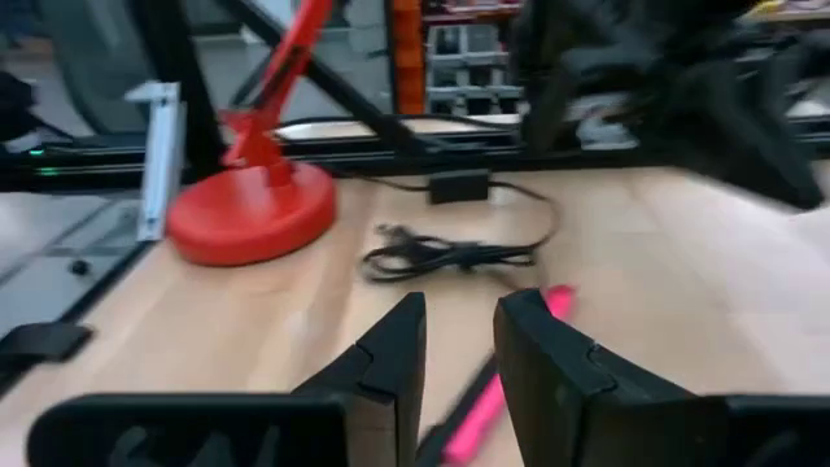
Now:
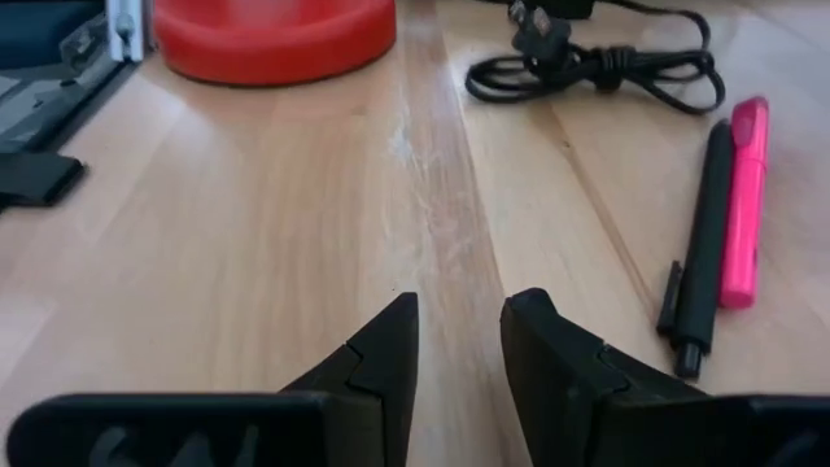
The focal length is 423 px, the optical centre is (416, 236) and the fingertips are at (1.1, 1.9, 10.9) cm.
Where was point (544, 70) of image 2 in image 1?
[416, 259]
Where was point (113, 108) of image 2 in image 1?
[129, 281]
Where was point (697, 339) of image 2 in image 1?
out of view
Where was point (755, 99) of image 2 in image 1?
[559, 286]
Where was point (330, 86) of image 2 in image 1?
[270, 266]
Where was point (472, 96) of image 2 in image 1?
[365, 276]
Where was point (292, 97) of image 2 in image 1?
[242, 275]
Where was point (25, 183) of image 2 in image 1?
[50, 346]
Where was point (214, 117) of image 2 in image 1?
[190, 290]
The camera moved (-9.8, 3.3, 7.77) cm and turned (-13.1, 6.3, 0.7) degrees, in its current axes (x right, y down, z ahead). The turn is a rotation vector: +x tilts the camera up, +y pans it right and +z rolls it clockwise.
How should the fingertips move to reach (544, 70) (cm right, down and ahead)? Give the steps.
Same point in image 1: (416, 259)
Lens distortion: small
Corrected for the turn = (416, 259) rotated by (13.1, -6.3, -0.7) degrees = (368, 162)
Disparity in x = 368 - 544 = -176 px
Pixels from centre = 368 - 416 = -48 px
Depth = (focal length * move right - pixels from centre * move ahead) / disparity = (423 * (-9.8) - (-48) * 7.77) / (-176) = (-4145.4 - (-372.96)) / (-176) = -3772.44 / (-176) = 21.4 cm
Right of the camera = (x - centre x) * depth / focal length = (544 - 416) * 21.4 / 423 = 6.5 cm
Down from the camera = (y - centre y) * depth / focal length = (70 - 236) * 21.4 / 423 = -8.4 cm
Offset = (right, down, depth) - fingertips = (6.5, -8.4, 21.4) - (1.1, 1.9, 10.9) = (5.4, -10.3, 10.5) cm
If I closed now, would that point be between the fingertips? no
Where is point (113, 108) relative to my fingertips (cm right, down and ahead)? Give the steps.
Same point in image 1: (129, 281)
Lens distortion: small
Corrected for the turn = (129, 281) rotated by (13.1, -6.3, -0.7) degrees = (55, 188)
Disparity in y = 188 - 108 = 80 px
Pixels from centre = 188 - 236 = -48 px
Depth = (focal length * move down - pixels from centre * move ahead) / disparity = (423 * 3.3 - (-48) * 7.77) / 80 = (1395.9 - (-372.96)) / 80 = 1768.86 / 80 = 22.1 cm
Right of the camera ~ -16.1 cm
Down from the camera ~ -6.8 cm
Offset = (right, down, depth) - fingertips = (-16.1, -6.8, 22.1) - (1.1, 1.9, 10.9) = (-17.2, -8.7, 11.2) cm
If I closed now, would that point be between the fingertips? no
